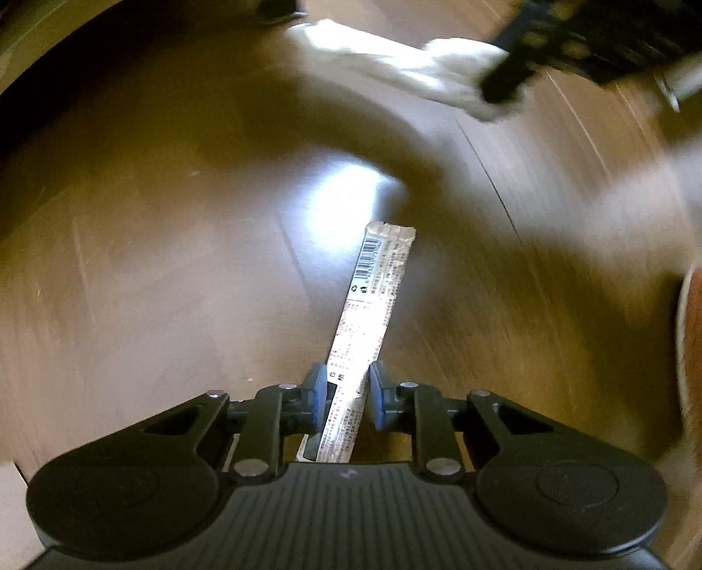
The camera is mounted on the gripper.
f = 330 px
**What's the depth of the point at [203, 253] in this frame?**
approximately 7.4in

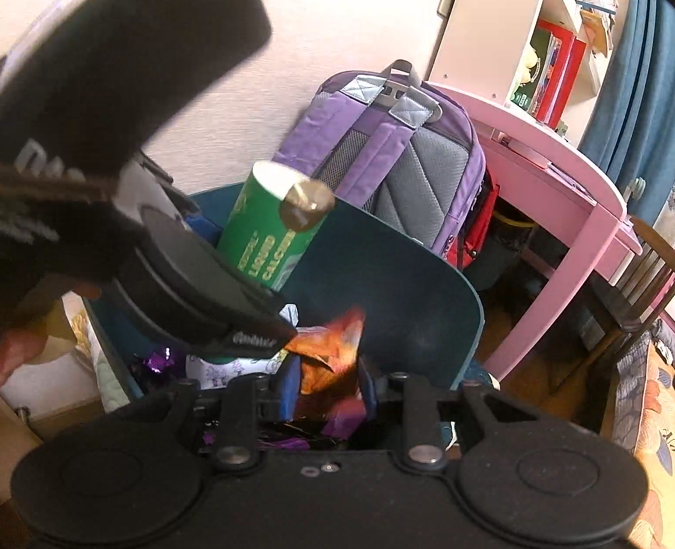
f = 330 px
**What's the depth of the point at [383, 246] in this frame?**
approximately 10.9in

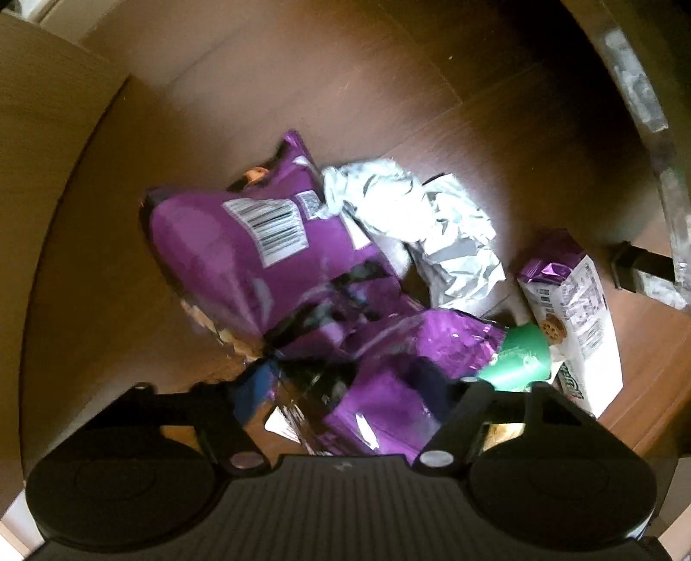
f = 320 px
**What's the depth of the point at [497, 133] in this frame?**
approximately 7.4in

